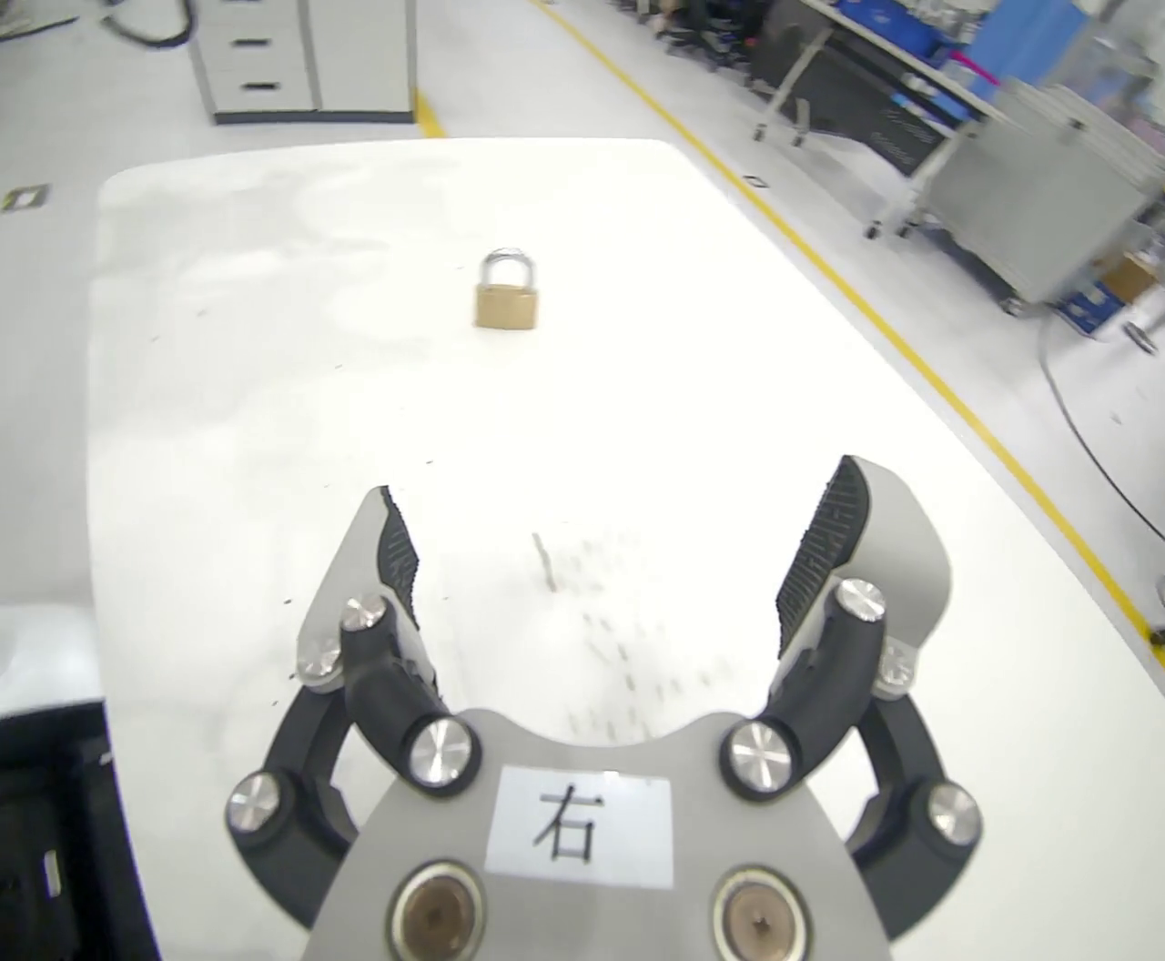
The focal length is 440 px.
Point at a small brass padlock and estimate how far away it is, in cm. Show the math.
Pixel: (508, 295)
Edge pixels: (475, 289), (537, 289)
Apparent size = 537 − 475 = 62 px
True size ≈ 4.3 cm
Distance from the camera = focal length × true size ÷ apparent size = 440 × 4.3 ÷ 62 = 30.5 cm
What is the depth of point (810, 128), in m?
3.039
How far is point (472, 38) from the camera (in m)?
2.580
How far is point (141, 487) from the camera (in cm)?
21.3
